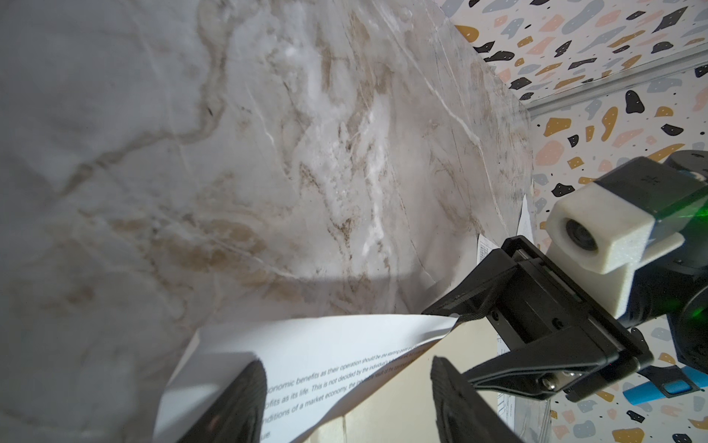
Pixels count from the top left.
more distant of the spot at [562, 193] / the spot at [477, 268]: the spot at [562, 193]
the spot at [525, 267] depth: 183 millimetres
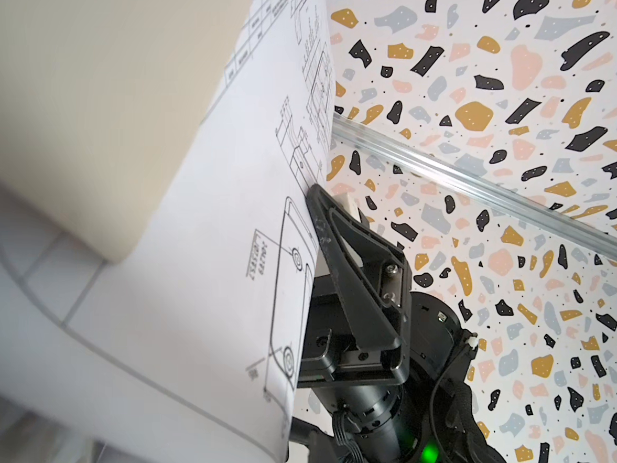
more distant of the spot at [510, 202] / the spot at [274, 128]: the spot at [510, 202]
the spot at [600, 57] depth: 535 millimetres
